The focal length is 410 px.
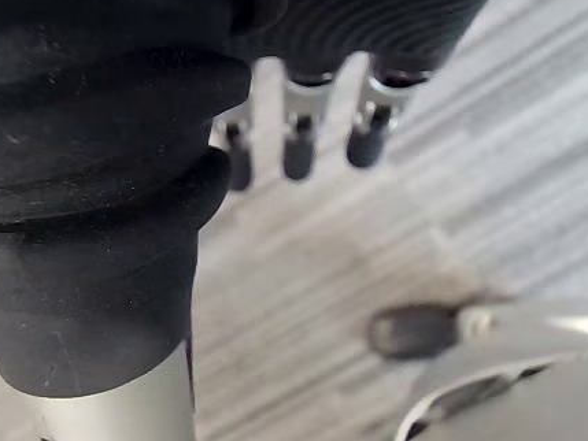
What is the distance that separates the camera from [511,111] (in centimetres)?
55.0

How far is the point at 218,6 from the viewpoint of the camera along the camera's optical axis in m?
0.058

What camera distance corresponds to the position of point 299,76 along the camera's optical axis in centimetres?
12.1

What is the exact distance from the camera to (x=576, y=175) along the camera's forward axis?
0.528 metres

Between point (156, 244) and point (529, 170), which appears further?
point (529, 170)

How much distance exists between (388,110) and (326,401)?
1.492ft

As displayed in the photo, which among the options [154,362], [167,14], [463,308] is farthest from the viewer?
[463,308]

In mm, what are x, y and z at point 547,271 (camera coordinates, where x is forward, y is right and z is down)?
(516, 292, 59)

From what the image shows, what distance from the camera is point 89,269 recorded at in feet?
0.191

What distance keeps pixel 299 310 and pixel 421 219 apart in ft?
0.638

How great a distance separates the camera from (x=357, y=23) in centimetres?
9.4

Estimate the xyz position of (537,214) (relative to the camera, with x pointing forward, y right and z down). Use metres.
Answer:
(0.527, 0.290, -0.008)

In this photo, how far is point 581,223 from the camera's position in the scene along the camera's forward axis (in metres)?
0.519

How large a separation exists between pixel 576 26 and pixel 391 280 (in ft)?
1.329

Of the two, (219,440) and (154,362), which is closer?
(154,362)

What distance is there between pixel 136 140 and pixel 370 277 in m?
0.509

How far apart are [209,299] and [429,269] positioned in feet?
0.950

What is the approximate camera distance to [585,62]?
546mm

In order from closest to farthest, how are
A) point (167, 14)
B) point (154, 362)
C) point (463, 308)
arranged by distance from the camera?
point (167, 14)
point (154, 362)
point (463, 308)

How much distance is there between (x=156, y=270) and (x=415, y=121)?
1.806 ft

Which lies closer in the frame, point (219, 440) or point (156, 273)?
point (156, 273)

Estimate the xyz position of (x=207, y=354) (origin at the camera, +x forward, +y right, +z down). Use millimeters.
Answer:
(558, -116, 179)

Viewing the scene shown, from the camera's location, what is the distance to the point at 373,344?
1.740 ft
